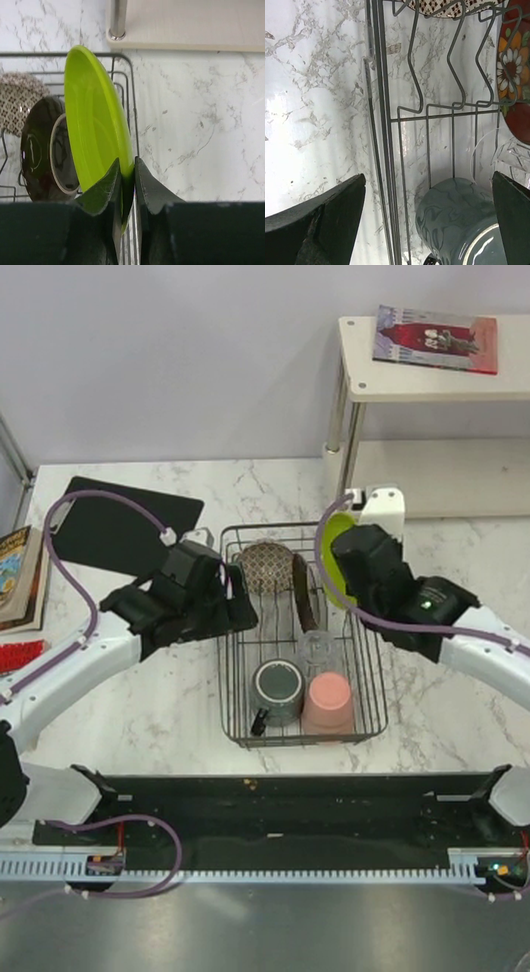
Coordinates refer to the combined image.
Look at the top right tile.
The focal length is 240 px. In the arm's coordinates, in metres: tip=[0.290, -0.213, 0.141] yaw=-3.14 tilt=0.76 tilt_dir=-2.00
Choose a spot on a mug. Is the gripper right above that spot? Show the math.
Mug: pixel (470, 241)
Going straight down, the gripper lands at: (386, 144)
Offset right in the picture ~ 0.044 m
Offset up in the picture ~ -0.064 m
Picture right, in the arm's axes = (cos(yaw), sin(yaw)) = (cos(-3.14), sin(-3.14)) = (-1.000, -0.002)
Picture up, in the arm's axes = (-sin(yaw), cos(yaw)) = (0.002, -1.000)
Move = offset right * picture right + offset up * picture up = 0.044 * (-1.000, -0.002) + (-0.064) * (0.002, -1.000) = (-0.044, 0.064) m
Target = tip + move = (0.290, -0.213) + (-0.044, 0.064) = (0.246, -0.149) m
Length of the move = sqrt((-0.044)**2 + 0.064**2) = 0.078 m
Lined up (within 0.02 m)? 0.078 >= 0.02, so no
